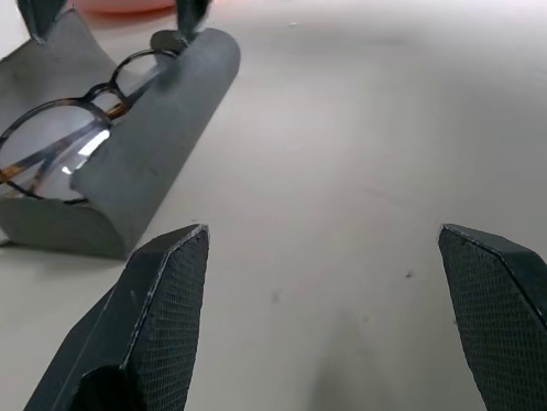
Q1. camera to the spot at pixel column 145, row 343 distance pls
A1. Approximately 65 mm.

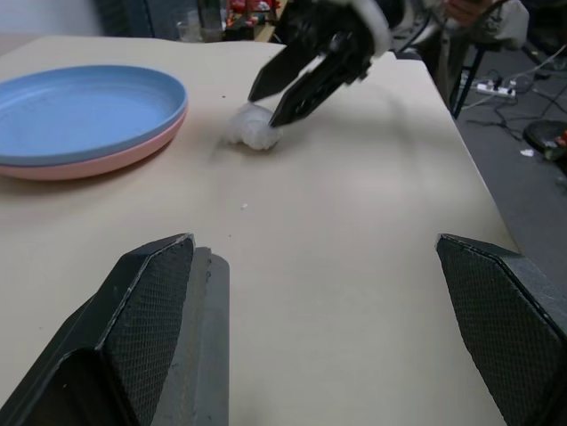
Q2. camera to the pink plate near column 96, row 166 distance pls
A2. Approximately 276 mm.

